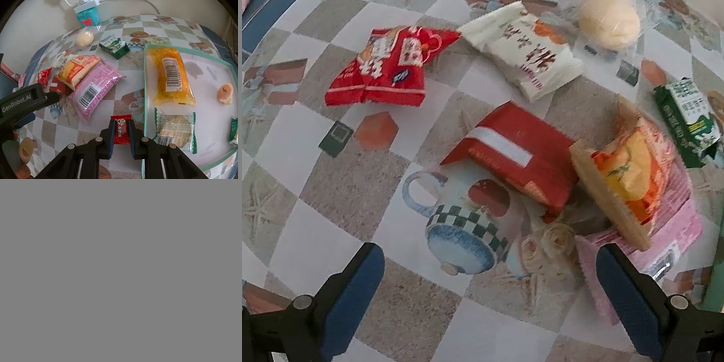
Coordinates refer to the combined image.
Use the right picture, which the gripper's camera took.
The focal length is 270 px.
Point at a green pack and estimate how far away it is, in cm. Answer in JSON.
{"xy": [687, 120], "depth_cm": 16.9}
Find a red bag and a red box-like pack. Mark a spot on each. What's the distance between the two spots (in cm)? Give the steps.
Red bag: at (384, 66), depth ≈ 14.8 cm
Red box-like pack: at (516, 154), depth ≈ 14.9 cm
Difference in the image plane ≈ 9.6 cm
Depth difference = 14.9 - 14.8 = 0.1 cm
Distance = √(difference in the image plane² + depth difference²) = √(9.6² + 0.1²) = 9.6 cm
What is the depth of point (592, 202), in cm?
17.1
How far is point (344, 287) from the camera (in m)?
0.07
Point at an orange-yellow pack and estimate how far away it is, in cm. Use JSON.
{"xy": [626, 176], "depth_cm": 12.1}
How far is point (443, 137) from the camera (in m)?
0.18
